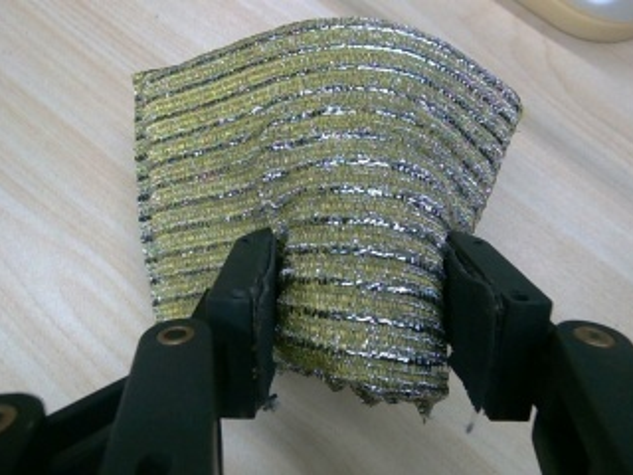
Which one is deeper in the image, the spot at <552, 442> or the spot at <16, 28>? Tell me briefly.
Farther: the spot at <16, 28>
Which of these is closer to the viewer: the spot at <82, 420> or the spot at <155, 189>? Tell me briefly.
The spot at <82, 420>, it seems.
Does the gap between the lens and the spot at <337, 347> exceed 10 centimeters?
Nope.
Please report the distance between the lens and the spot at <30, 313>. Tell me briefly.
About 14.9 centimeters from the camera.
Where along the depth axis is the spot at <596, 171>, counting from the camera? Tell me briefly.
It's roughly 16.1 centimeters from the lens.
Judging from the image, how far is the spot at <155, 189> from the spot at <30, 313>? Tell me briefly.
Best guess: 7.3 centimeters.
